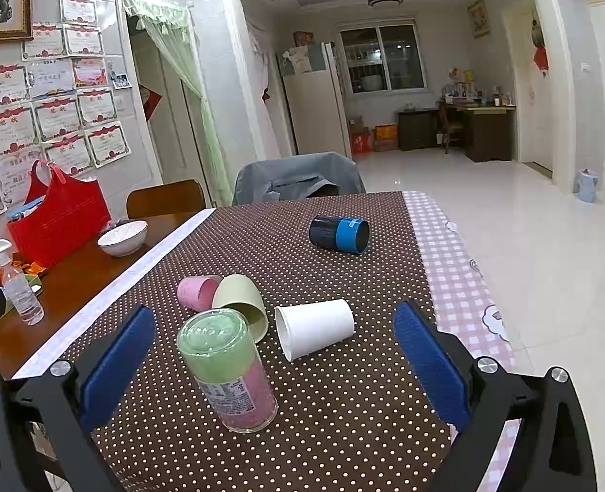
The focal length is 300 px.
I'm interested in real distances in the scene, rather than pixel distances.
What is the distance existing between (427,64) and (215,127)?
3.82 meters

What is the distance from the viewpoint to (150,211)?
1200mm

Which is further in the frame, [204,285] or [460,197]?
[460,197]

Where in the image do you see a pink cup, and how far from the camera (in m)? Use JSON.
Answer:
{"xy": [197, 292], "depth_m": 0.444}

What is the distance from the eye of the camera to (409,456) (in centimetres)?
22.0

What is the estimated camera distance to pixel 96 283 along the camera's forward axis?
0.62m

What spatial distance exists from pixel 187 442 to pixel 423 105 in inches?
207.15

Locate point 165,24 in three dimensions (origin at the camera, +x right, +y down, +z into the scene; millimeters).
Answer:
(-990, -1648, 1604)

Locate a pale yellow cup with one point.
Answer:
[241, 302]

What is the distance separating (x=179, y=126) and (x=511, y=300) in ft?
9.08

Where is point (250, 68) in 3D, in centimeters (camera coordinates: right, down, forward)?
(-43.7, -158.7, 231.2)

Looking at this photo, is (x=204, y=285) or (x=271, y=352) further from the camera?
(x=204, y=285)

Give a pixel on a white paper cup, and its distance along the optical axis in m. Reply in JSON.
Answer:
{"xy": [313, 328], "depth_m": 0.344}

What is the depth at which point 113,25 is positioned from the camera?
1.15m

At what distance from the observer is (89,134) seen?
1.14 meters

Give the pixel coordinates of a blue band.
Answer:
[342,237]

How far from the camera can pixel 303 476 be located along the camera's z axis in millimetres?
222

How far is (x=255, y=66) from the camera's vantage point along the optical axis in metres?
2.45

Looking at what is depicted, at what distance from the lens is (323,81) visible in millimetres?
3462

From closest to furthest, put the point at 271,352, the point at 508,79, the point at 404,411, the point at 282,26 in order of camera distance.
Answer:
the point at 404,411 → the point at 271,352 → the point at 508,79 → the point at 282,26

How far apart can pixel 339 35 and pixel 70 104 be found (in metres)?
4.51
